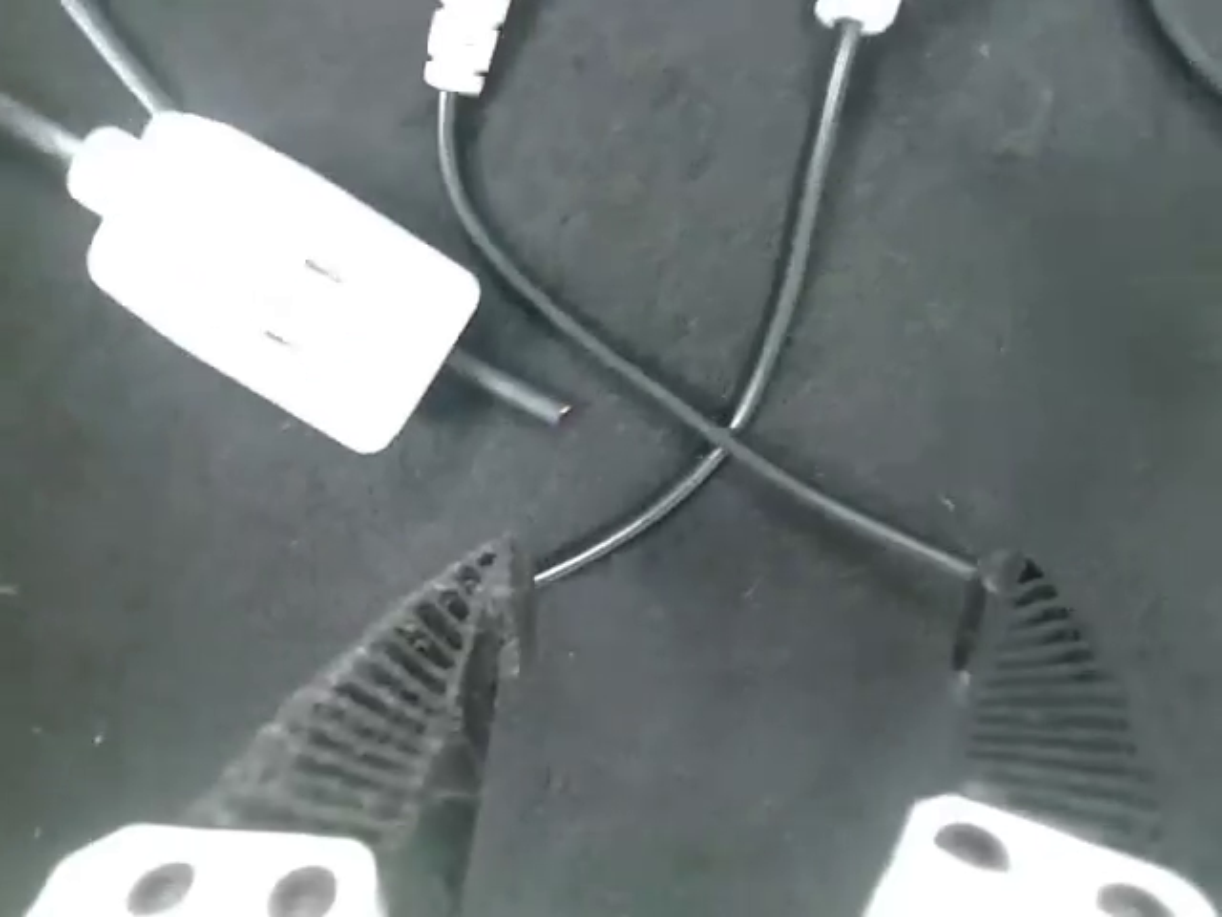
the white outlet socket len ... 0.065 meters.
width of the white outlet socket in scene ... 0.033 meters.
